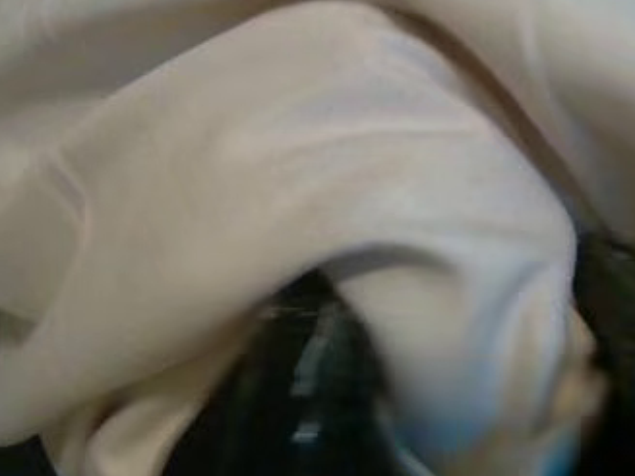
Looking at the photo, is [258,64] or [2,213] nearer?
[258,64]

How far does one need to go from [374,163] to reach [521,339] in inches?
0.97

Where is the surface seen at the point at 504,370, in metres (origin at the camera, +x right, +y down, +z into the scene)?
(0.018, 0.012, 0.072)

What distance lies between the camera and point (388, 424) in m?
0.072

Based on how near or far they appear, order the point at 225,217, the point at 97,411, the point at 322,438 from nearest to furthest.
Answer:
the point at 322,438 → the point at 225,217 → the point at 97,411

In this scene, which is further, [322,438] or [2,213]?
[2,213]

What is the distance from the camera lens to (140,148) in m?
0.104

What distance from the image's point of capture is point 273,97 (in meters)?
0.094

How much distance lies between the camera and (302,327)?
7.6 cm

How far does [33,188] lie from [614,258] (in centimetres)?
8.7

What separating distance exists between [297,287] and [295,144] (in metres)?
0.017

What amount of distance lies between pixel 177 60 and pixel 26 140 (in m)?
0.043

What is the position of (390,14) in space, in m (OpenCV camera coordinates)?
(0.009, -0.029, 0.098)

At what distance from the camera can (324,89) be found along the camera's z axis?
92 millimetres

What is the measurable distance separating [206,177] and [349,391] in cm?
3.5

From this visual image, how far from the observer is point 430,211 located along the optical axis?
0.079m

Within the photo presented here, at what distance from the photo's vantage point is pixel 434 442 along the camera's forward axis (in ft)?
0.239

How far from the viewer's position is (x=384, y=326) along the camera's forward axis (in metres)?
0.075

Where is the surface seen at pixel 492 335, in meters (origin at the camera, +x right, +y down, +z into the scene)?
(0.017, 0.009, 0.073)

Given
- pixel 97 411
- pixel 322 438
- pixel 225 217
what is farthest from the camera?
pixel 97 411

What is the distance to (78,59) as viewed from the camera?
0.124 meters

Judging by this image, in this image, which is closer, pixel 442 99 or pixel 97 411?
pixel 442 99
